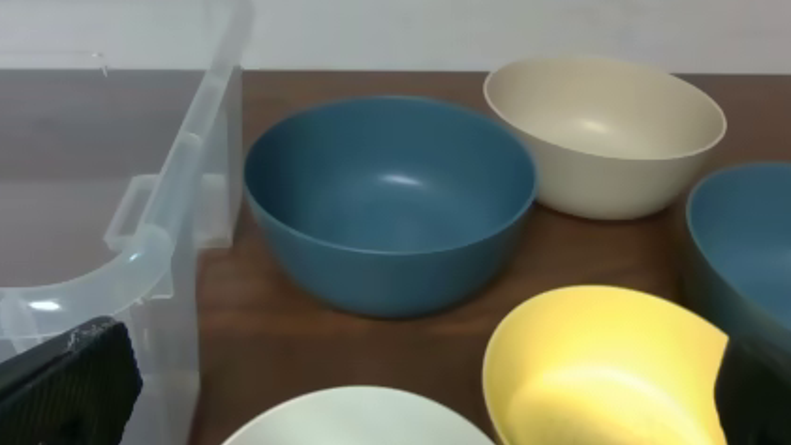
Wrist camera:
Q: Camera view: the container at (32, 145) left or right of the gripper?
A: Left.
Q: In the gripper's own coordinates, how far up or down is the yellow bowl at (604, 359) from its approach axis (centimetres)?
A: Down: 14.3 centimetres.
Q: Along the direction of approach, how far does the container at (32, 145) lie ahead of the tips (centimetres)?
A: 28.9 centimetres.
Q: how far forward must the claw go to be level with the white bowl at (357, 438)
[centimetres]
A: 9.7 centimetres.
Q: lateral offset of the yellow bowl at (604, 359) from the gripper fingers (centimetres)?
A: Right: 9.0 centimetres.
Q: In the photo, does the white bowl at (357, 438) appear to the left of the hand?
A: Yes.
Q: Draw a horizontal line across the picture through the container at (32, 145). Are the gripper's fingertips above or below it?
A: Below.
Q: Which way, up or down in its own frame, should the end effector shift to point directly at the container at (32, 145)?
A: Down.
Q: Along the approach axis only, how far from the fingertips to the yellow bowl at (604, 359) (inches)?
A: 6.1 inches.
